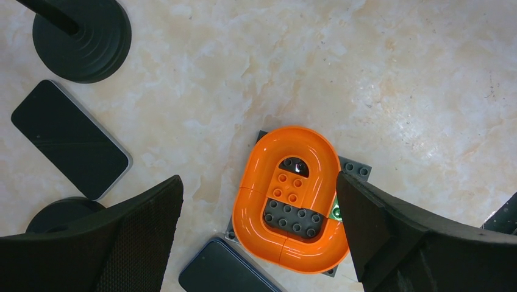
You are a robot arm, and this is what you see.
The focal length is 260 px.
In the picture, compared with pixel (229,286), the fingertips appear higher.
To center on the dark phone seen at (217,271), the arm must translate left.
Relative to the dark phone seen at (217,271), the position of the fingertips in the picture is higher.
